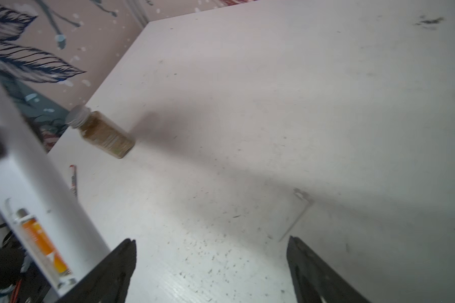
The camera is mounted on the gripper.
Q: Let me know the depth of the remote at x=26, y=168. (Unit: centimetres)
A: roughly 10.4 cm
Q: Let me know the depth of the thin pale strip at x=297, y=213. (Unit: centimetres)
A: roughly 20.7 cm
Q: Let me know the depth of the small brown bottle at x=102, y=135. (Unit: centimetres)
A: roughly 32.4 cm
Q: To aim at the remote at x=26, y=168, where should the TCP go, across and up or down in centimetres?
A: 11.2 cm left, 3.1 cm up
Q: State the lateral offset of the small brown bottle at x=102, y=135 with respect to the gripper tips. (Unit: centimetres)
A: 20.3 cm left
Q: does the gripper need to shift left to line up with the thin pale strip at x=297, y=213
Yes or no?
A: no
